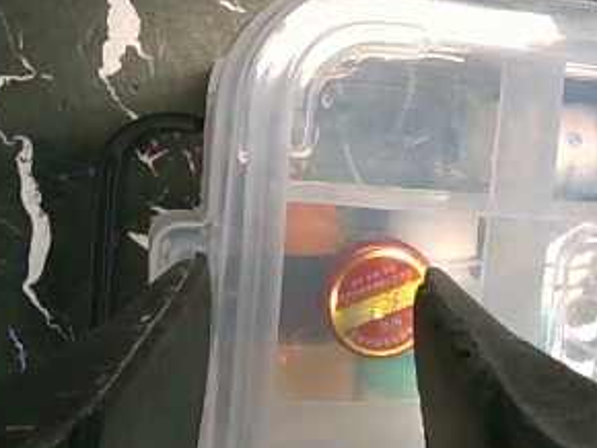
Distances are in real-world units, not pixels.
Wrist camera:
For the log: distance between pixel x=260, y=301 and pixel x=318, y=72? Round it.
4 cm
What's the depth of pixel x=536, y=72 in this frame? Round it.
14 cm
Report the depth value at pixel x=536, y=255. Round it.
15 cm
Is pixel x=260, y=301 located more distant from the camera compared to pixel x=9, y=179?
nope
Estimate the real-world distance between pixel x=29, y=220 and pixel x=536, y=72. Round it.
18 cm
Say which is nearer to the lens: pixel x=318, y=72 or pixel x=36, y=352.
pixel x=318, y=72
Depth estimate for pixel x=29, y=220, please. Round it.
26 cm
